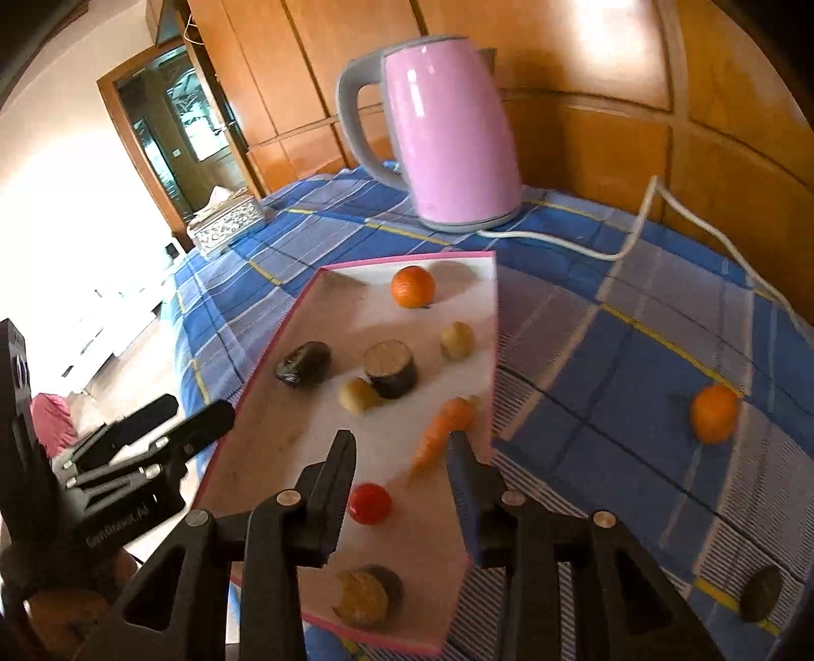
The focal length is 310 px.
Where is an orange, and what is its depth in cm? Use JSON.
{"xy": [411, 285], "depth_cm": 26.0}
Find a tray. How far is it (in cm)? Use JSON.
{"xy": [284, 430], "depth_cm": 23.0}
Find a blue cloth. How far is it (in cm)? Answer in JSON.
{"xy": [609, 350], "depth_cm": 20.4}
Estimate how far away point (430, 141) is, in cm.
27.8
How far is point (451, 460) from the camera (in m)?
0.10
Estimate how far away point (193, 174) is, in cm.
297.6
